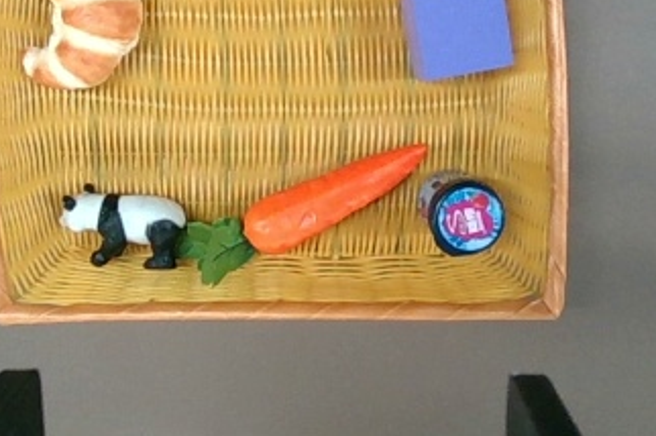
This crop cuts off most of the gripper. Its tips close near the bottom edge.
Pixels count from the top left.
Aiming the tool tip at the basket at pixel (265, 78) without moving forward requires 34 mm left and 58 mm up.
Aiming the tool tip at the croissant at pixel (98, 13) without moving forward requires 142 mm left and 103 mm up.
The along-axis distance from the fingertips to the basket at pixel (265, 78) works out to 427 mm.
